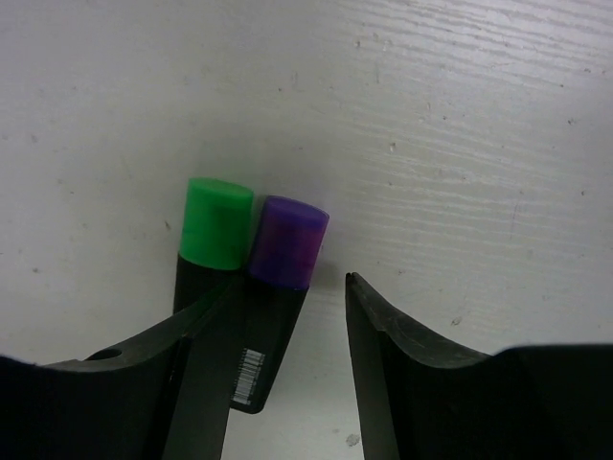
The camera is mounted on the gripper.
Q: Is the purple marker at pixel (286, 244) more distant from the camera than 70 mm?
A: yes
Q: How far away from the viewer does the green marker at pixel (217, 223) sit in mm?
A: 146
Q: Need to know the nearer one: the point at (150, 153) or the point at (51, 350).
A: point at (150, 153)
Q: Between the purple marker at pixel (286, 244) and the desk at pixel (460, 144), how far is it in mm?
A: 75
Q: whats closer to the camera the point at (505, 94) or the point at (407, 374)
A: point at (407, 374)
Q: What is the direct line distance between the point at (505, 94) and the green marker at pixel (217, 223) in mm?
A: 115
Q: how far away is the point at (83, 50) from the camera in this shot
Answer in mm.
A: 144
